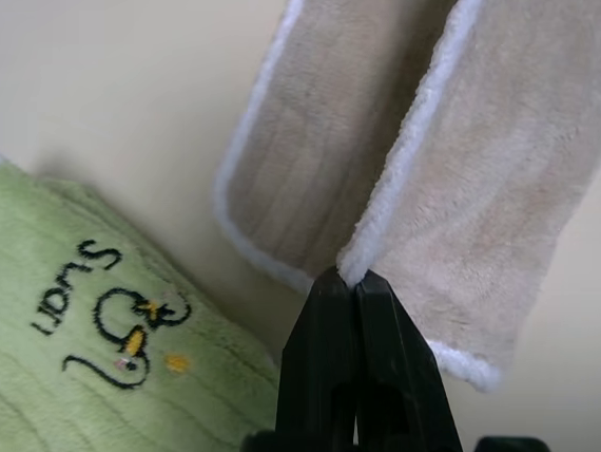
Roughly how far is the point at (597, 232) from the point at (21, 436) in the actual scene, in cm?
24.6 cm
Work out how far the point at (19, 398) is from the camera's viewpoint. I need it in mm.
160 mm
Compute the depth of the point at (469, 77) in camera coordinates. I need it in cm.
14.6 cm
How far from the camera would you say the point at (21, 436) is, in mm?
156 mm
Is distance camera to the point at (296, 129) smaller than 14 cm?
no
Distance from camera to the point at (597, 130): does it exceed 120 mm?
yes
